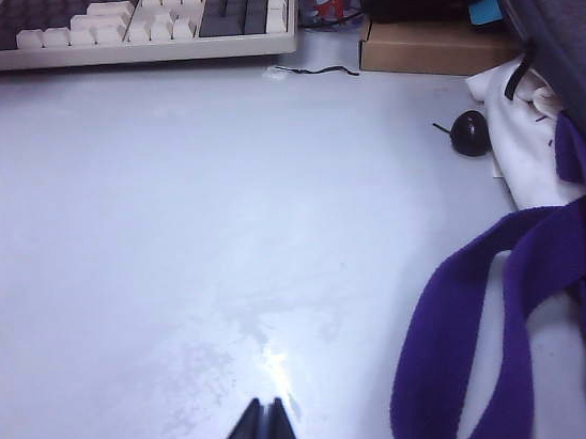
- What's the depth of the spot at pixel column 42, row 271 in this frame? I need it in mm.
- 288 mm
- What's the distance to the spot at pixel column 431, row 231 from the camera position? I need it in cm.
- 29.2 cm
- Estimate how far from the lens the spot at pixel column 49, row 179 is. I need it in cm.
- 34.8 cm
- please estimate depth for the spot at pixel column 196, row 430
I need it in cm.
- 21.9 cm
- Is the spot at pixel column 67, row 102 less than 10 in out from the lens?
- no
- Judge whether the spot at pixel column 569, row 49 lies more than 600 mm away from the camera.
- no
